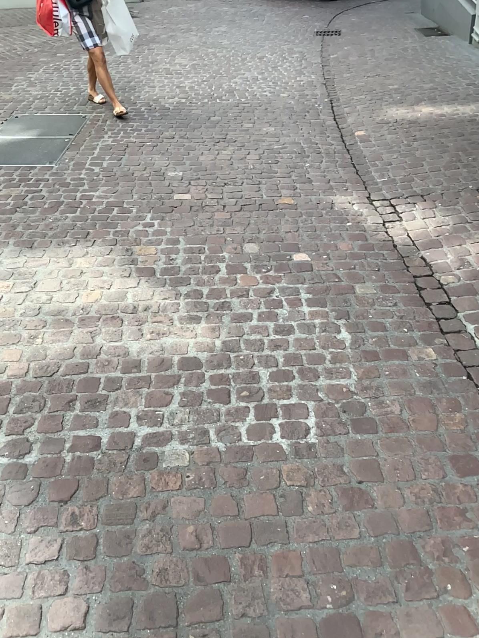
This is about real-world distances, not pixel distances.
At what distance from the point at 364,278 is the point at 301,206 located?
2.93 feet

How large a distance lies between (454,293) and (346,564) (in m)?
1.52

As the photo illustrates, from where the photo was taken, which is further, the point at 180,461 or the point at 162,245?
the point at 162,245

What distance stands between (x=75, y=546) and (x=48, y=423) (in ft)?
1.73

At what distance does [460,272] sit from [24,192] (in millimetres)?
2595

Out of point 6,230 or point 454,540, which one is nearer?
point 454,540

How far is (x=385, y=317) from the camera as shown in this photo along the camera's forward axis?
2.66 m

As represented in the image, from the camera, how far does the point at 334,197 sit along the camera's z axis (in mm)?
3782

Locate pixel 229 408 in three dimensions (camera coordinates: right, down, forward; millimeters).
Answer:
(-36, 306, 2201)

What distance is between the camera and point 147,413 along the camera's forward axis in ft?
7.15

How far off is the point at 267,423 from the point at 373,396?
0.40 meters

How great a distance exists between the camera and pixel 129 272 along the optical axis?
3027 mm

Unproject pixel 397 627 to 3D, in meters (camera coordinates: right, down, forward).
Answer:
(0.37, 0.73, 1.52)

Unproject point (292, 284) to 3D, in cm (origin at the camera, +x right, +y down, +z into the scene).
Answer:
(24, -16, 291)

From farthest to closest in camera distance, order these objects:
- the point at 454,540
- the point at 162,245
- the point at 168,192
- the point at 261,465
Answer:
the point at 168,192
the point at 162,245
the point at 261,465
the point at 454,540

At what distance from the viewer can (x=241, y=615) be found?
1.55 metres

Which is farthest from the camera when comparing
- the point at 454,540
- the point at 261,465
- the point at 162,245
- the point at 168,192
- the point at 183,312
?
the point at 168,192

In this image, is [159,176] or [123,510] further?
[159,176]

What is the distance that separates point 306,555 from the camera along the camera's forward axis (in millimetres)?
1693

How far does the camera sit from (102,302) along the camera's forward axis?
2.79 meters

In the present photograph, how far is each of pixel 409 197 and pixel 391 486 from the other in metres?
2.27

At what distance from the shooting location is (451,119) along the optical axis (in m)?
4.95

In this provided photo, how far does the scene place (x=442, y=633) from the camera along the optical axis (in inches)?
59.2
